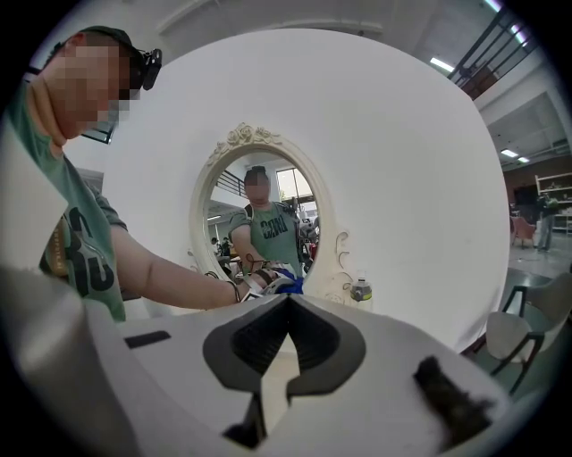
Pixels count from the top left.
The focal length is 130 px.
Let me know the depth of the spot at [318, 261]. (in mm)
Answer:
Around 404 mm.
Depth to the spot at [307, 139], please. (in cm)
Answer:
Around 38.8 cm.
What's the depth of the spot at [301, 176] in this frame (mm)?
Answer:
Around 414 mm.
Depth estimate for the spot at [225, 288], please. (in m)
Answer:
Around 0.338 m.
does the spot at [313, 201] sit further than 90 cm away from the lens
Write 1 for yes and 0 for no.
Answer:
0
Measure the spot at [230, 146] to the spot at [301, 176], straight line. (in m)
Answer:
Around 0.287 m.
